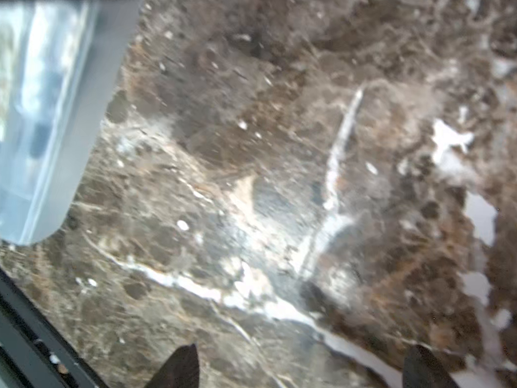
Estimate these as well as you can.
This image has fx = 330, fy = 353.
Operator question: how far should I jog the arm left/right and up/down to center on the case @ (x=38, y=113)?
In its own frame, the gripper should go toward the case by 2.2in left and 2.6in up.

For this image, determine the depth of the case.
The case sits 2.9in from the camera.

